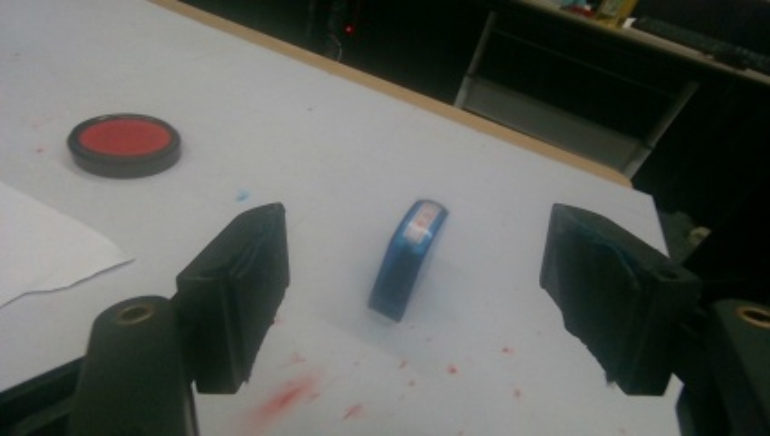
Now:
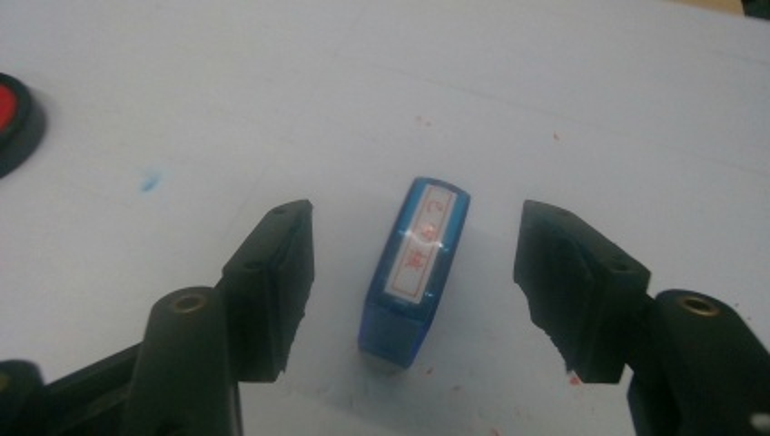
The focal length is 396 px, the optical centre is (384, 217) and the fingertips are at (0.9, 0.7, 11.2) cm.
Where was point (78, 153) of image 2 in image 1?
[199, 173]
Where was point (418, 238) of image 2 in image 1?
[414, 226]
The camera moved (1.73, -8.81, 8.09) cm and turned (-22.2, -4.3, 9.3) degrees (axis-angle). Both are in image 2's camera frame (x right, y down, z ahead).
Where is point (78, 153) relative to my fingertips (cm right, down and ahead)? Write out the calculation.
Same point in image 1: (199, 173)
Lens distortion: small
Without the rotation = (199, 173) rotated by (22.2, 4.3, -9.3) degrees = (198, 40)
Disparity in x = 198 - 78 = 120 px
Pixels from centre = 198 - 384 = -186 px
Depth = (focal length * move right - pixels from centre * move ahead) / disparity = (396 * 1.73 - (-186) * 8.09) / 120 = (685.08 - (-1504.74)) / 120 = 2189.82 / 120 = 18.2 cm
Right of the camera = (x - centre x) * depth / focal length = (78 - 384) * 18.2 / 396 = -14.1 cm
Down from the camera = (y - centre y) * depth / focal length = (153 - 217) * 18.2 / 396 = -2.9 cm
From the fingertips = (right, down, depth) - fingertips = (-14.1, -2.9, 18.2) - (0.9, 0.7, 11.2) = (-15.0, -3.6, 7.0) cm
Between the fingers? no
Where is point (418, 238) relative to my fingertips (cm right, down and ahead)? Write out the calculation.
Same point in image 1: (414, 226)
Lens distortion: small
Without the rotation = (414, 226) rotated by (22.2, 4.3, -9.3) degrees = (436, 58)
Disparity in y = 58 - 238 = -180 px
Pixels from centre = 58 - 217 = -159 px
Depth = (focal length * move down - pixels from centre * move ahead) / disparity = (396 * (-8.81) - (-159) * 8.09) / (-180) = (-3488.76 - (-1286.31)) / (-180) = -2202.45 / (-180) = 12.2 cm
Right of the camera = (x - centre x) * depth / focal length = (418 - 384) * 12.2 / 396 = 1.0 cm
Down from the camera = (y - centre y) * depth / focal length = (238 - 217) * 12.2 / 396 = 0.6 cm
From the fingertips = (right, down, depth) - fingertips = (1.0, 0.6, 12.2) - (0.9, 0.7, 11.2) = (0.1, -0.1, 1.0) cm
Between the fingers? maybe
